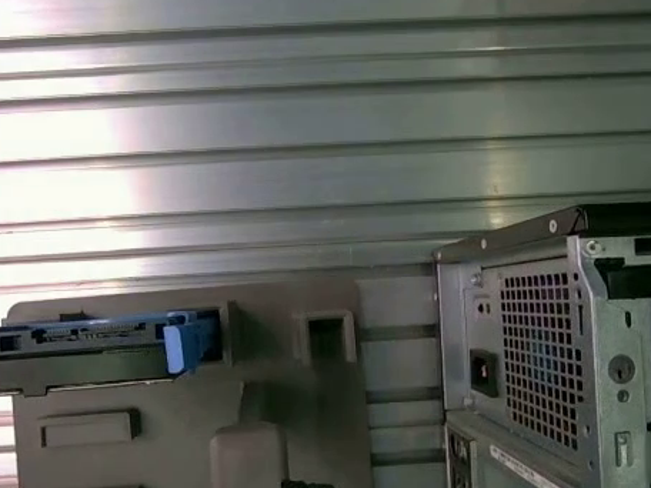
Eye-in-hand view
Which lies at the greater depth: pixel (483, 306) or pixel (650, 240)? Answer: Pixel (483, 306).
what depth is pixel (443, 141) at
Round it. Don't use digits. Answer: Fifteen inches.
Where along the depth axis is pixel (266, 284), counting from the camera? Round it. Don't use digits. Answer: Fourteen inches.
